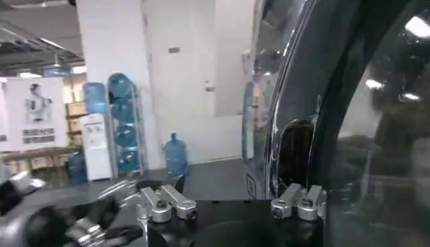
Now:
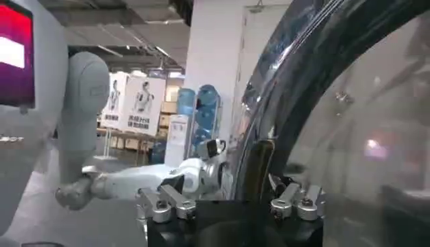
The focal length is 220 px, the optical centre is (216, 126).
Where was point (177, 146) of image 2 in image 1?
[98, 151]
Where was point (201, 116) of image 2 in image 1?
[118, 110]
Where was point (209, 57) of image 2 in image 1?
[111, 41]
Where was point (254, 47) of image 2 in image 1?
[159, 23]
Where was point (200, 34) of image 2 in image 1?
[92, 16]
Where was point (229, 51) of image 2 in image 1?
[132, 31]
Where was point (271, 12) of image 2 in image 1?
out of view
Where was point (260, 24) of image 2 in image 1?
out of view
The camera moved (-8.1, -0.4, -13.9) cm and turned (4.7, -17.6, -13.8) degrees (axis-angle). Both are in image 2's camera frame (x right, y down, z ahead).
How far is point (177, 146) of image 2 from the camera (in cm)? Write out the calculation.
Same point in image 1: (98, 151)
Lens distortion: small
Corrected for the turn = (98, 151) rotated by (-4.7, 17.6, 13.8) degrees = (170, 147)
Parallax in x = 170 - 177 = -7 px, too small to triangulate
Estimated depth: about 312.8 cm
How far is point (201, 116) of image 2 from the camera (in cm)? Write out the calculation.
Same point in image 1: (118, 110)
Lens distortion: small
Corrected for the turn = (118, 110) rotated by (-4.7, 17.6, 13.8) degrees = (195, 115)
Parallax in x = 195 - 201 = -6 px, too small to triangulate
Estimated depth: about 326.6 cm
